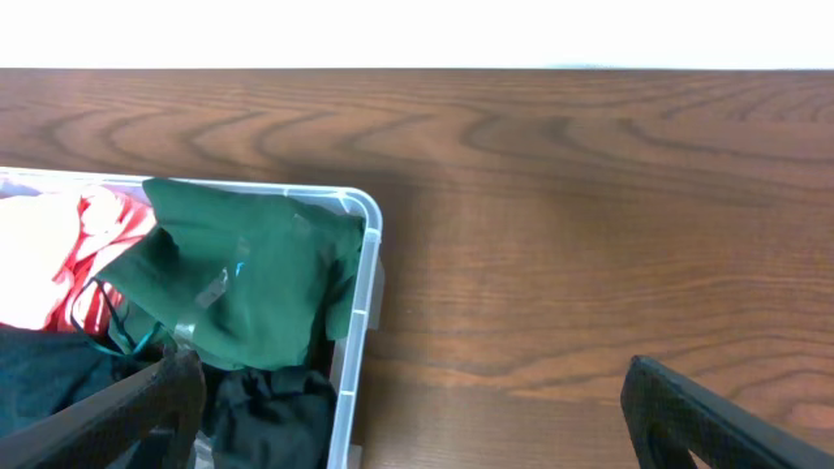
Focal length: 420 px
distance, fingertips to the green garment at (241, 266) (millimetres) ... 236
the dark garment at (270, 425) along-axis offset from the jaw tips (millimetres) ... 115
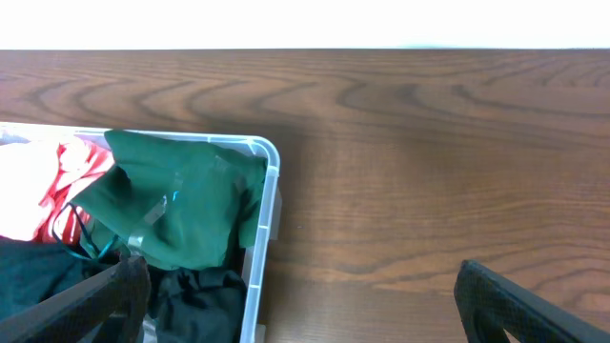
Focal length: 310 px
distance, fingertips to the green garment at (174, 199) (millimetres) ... 236
